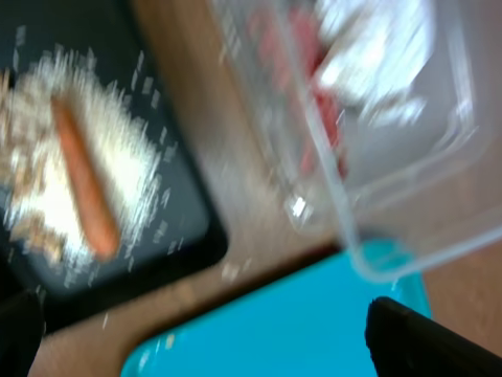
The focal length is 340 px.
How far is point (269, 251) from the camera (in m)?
0.312
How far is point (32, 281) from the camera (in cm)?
28.7
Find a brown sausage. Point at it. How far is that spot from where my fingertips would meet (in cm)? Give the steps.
Where the fingertips would meet: at (203, 310), depth ≈ 9.5 cm
Brown sausage: at (96, 220), depth ≈ 25.1 cm
Ahead = object depth - fingertip depth = 25.1 - 9.5 = 15.6 cm
Right of the fingertips ≈ -8.0 cm
Down from the fingertips ≈ -1.1 cm
Straight-line distance = √(ahead² + right² + down²) = √(15.6² + (-8.0)² + (-1.1)²) = 17.6 cm
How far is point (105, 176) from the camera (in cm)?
26.5
